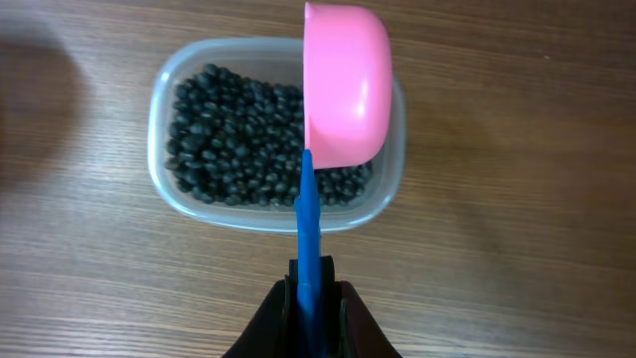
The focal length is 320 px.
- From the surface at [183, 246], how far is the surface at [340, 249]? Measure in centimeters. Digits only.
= 13.2
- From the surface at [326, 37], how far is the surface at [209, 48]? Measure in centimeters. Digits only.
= 11.0
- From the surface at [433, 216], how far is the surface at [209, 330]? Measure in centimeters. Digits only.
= 21.3
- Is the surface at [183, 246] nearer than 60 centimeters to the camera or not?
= Yes.
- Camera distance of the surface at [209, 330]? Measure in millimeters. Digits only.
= 269
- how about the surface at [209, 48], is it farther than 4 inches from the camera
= Yes.
